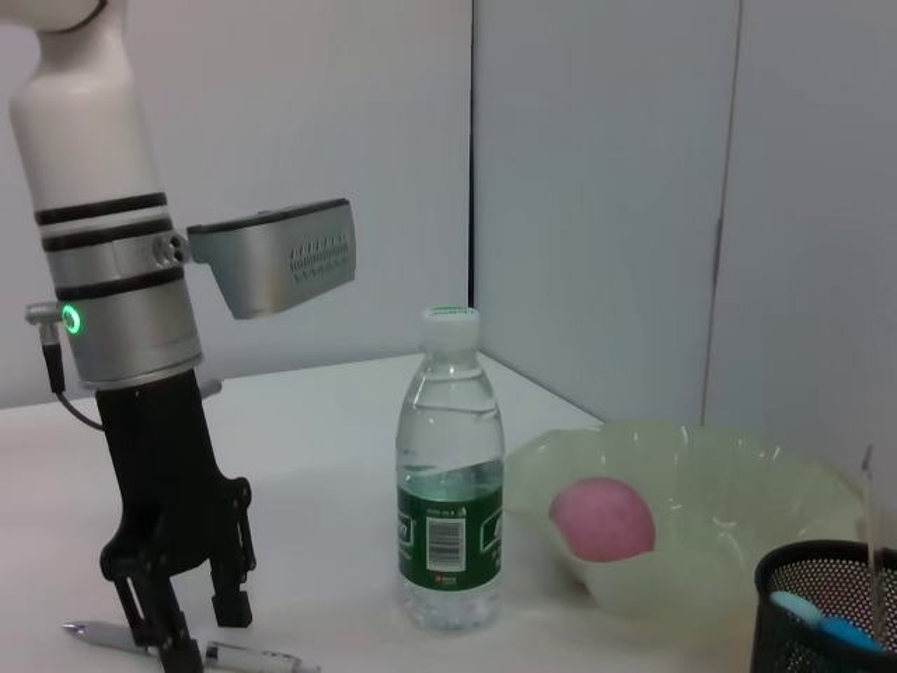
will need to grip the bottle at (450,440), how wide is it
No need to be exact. Somewhere near 6 centimeters.
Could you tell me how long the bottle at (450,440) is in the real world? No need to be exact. Roughly 18 centimeters.
